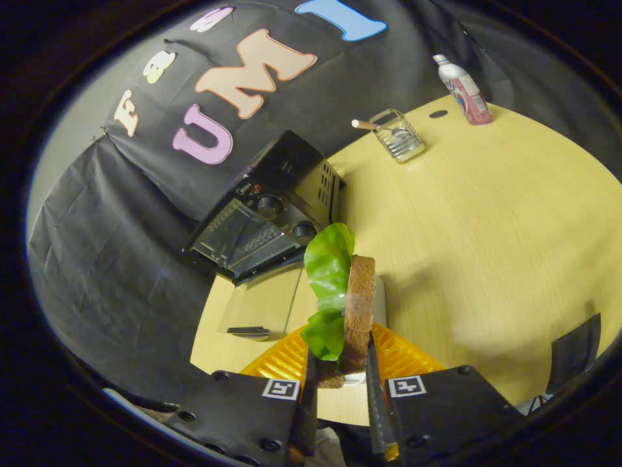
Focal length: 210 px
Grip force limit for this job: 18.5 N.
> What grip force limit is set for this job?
18.5 N
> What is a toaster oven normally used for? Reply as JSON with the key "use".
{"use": "toasting, baking or heating food"}
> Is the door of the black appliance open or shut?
Open
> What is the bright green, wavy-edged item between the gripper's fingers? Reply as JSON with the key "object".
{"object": "lettuce leaf"}
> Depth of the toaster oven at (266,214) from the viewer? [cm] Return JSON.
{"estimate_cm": 31.8}
